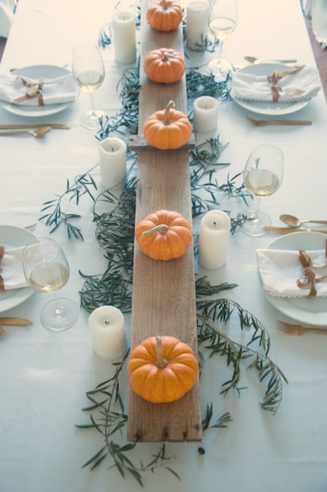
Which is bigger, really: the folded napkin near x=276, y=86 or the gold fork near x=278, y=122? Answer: folded napkin
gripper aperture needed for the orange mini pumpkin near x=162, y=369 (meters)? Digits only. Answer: 0.12
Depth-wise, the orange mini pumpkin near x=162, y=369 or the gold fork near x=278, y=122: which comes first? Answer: orange mini pumpkin
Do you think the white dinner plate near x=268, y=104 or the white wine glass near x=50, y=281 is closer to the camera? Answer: white wine glass
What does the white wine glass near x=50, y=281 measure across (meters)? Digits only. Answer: 0.07
